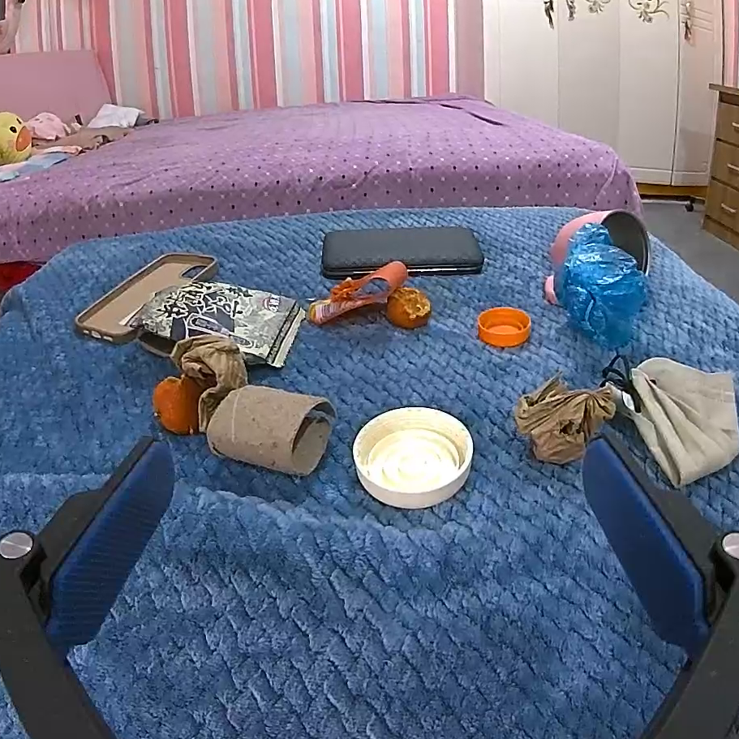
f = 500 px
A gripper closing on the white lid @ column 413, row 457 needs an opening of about 6.2 centimeters.
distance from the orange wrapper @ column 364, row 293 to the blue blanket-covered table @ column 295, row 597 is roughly 23.1 centimeters
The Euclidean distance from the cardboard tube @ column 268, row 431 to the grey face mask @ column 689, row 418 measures 23.3 centimeters.
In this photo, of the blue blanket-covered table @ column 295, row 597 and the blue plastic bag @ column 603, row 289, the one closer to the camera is the blue blanket-covered table.
